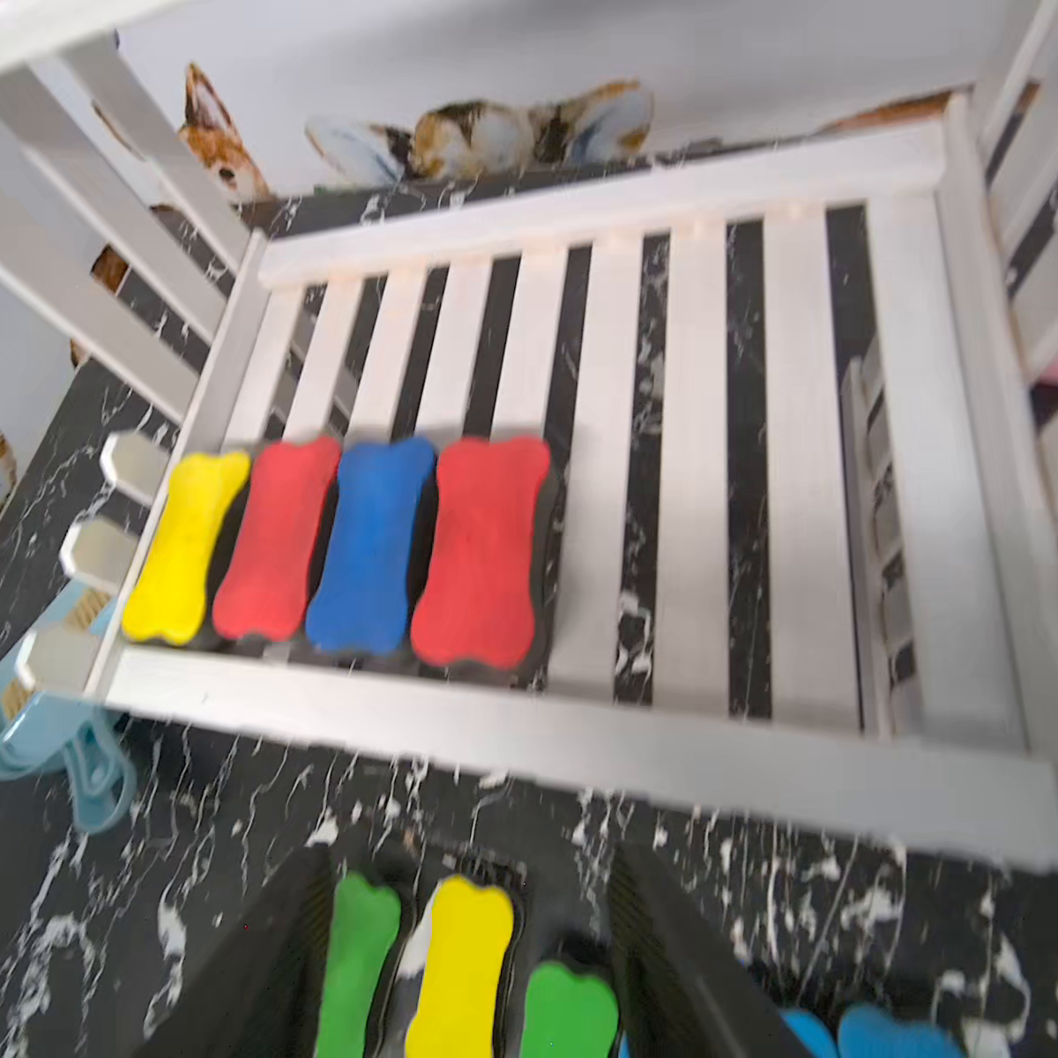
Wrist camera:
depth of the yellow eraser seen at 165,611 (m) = 0.212
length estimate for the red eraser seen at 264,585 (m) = 0.068
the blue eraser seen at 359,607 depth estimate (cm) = 18.7
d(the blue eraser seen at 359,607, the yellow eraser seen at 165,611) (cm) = 7.9
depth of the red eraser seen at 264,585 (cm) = 20.3
